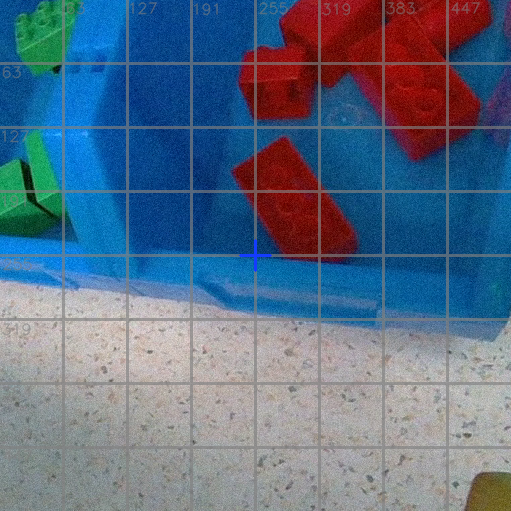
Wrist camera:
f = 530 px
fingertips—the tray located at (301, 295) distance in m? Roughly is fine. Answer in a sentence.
The gap from the gripper tips to the tray located at (301, 295) is around 0.13 meters.
